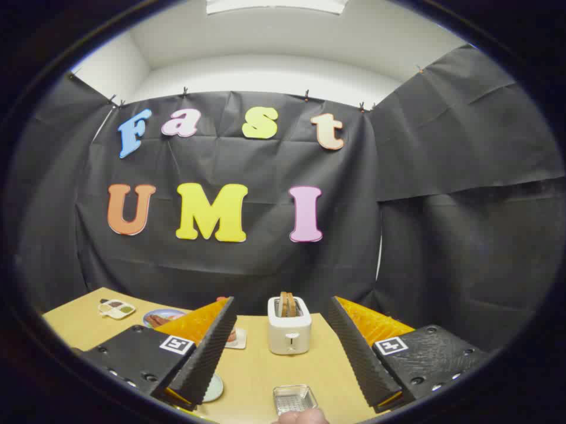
Q: Could you tell me how far apart the small coaster near (238, 338) and the white toaster near (289, 332) really are, in m?
A: Approximately 0.240 meters
Q: If you stretched a string from the point at (175, 312) straight to the point at (321, 240), how long would it be, in m?
A: Approximately 0.787 meters
Q: Guess how far the white toaster near (289, 332) is from the lens. Measure in m.
A: Approximately 0.402 meters
Q: Please give distance of the point at (247, 184) from the point at (425, 257). Measure in m.
A: Approximately 0.892 meters
Q: Tell me the distance from the viewpoint to the small coaster near (238, 338). Measure in m.
A: Approximately 0.499 meters
Q: depth from camera for the point at (321, 240)
Measure in m.
A: Approximately 0.916 meters
